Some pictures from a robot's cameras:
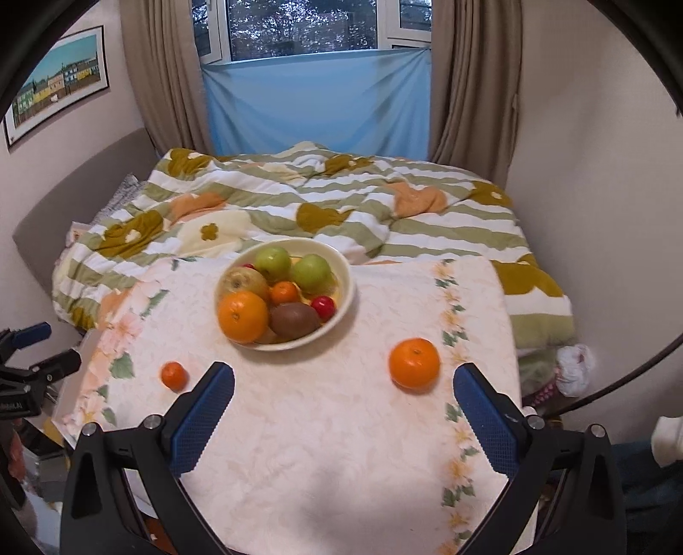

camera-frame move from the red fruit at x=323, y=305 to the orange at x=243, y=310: 8 cm to the left, 0 cm down and 6 cm back
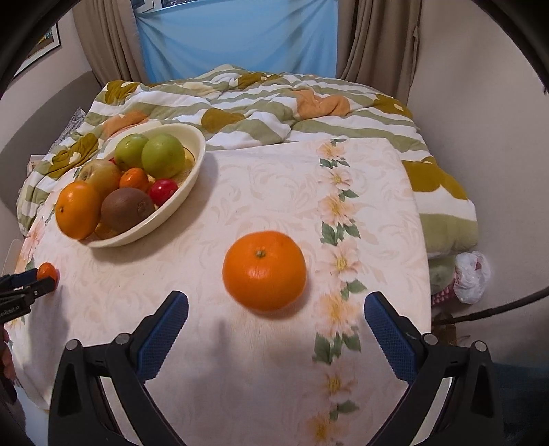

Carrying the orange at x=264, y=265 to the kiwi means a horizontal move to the left in the frame.
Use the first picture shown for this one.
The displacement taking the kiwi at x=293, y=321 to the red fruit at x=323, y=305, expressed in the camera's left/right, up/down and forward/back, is 3 cm to the right, 2 cm up and 4 cm forward.
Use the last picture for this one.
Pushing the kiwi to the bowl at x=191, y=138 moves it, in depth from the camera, farther
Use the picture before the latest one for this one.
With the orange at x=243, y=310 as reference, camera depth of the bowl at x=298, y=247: farther.
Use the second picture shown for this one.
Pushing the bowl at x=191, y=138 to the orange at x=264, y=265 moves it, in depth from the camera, closer
